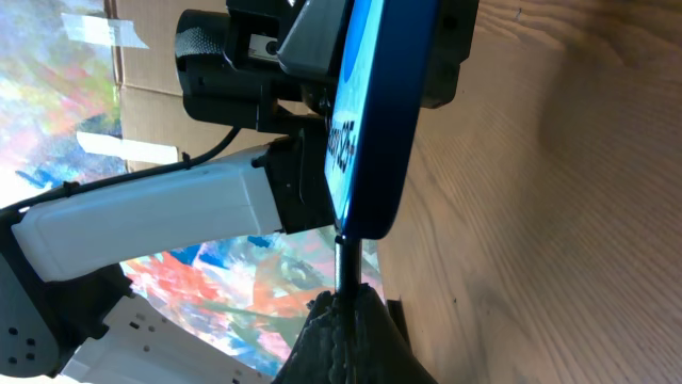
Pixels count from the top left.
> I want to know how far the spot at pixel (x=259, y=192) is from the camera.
Relative to the camera, the spot at pixel (x=259, y=192) sits at a depth of 22.5 centimetres.
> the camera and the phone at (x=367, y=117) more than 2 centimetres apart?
yes
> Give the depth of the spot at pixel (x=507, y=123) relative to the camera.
From the lens, the spot at pixel (x=507, y=123) is about 32.5 centimetres away.
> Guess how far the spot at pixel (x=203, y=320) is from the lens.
The distance from the camera to the spot at pixel (x=203, y=320) is 112.7 centimetres.
